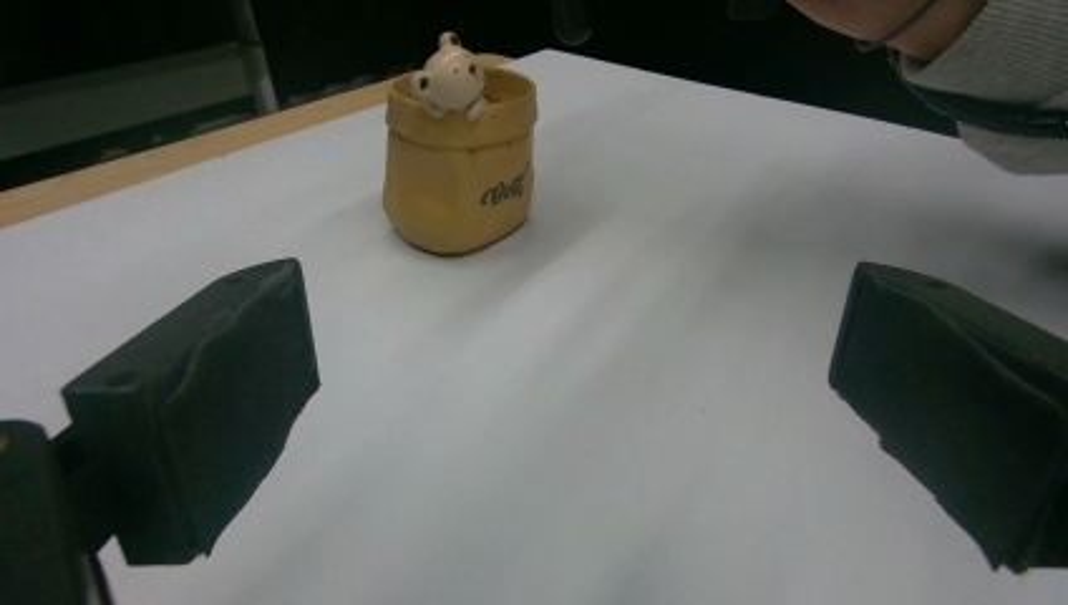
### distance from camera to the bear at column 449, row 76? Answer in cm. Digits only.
23.2

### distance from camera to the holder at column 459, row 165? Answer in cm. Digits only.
26.3

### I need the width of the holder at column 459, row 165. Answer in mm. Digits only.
72

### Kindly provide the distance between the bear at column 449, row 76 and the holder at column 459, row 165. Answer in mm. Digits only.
43

